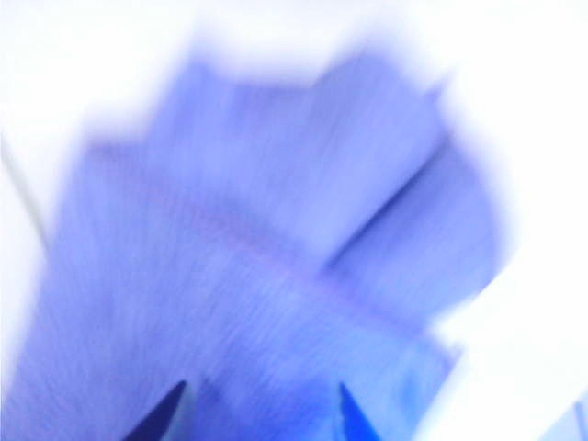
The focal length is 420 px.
**Question:** What forward distance along the approach axis separates the fingertips from the rag seen at (x=277, y=231)? In centimetres, please.
**Answer:** 8.2

